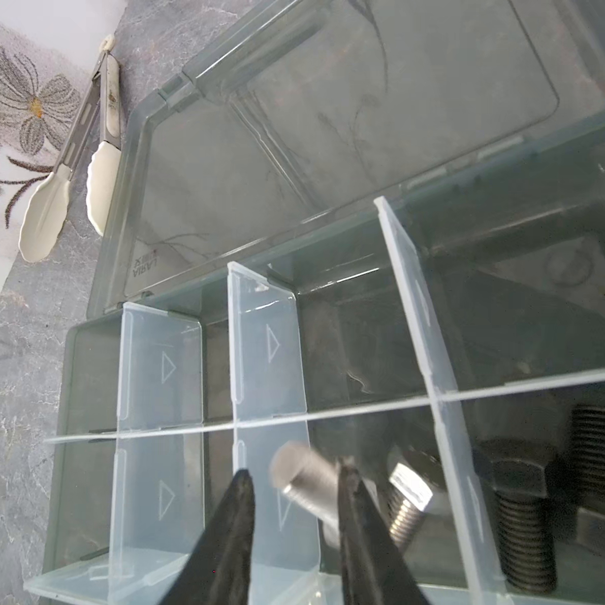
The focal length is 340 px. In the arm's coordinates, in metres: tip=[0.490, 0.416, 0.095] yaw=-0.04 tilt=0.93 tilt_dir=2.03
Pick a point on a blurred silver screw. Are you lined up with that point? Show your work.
Blurred silver screw: pixel (302, 481)
Going straight down, the gripper lands at: (326, 477)
Error right in the picture ≈ -0.005 m
Error up in the picture ≈ 0.000 m
Picture right, in the arm's axes = (cos(yaw), sin(yaw)) = (cos(-0.04), sin(-0.04)) = (0.999, -0.040)
Picture up, in the arm's axes = (-sin(yaw), cos(yaw)) = (0.040, 0.999)
Move = error right · picture right + error up · picture up = -0.005 · (0.999, -0.040) + 0.000 · (0.040, 0.999) = (-0.005, 0.000) m
Target = tip + move = (0.490, 0.416) + (-0.005, 0.000) = (0.485, 0.416) m
Distance to move = √((-0.005)² + 0.000²) = 0.005 m
Lined up (within 0.02 m)? 0.005 < 0.02, so yes
